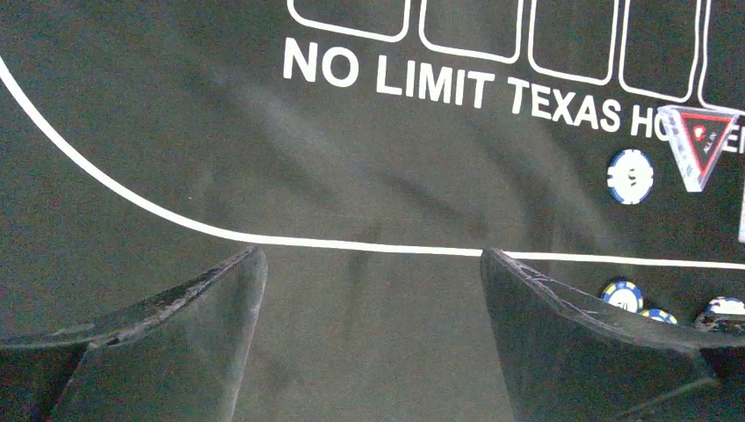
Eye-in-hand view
- Coming at the red-black triangle marker at 697,127 from the side opposite the gripper: is that from the left or right in the image?
- Right.
- Which half of a non-mirrored copy of this photo contains the blue-white chip at 629,169, right or left?
- Right.
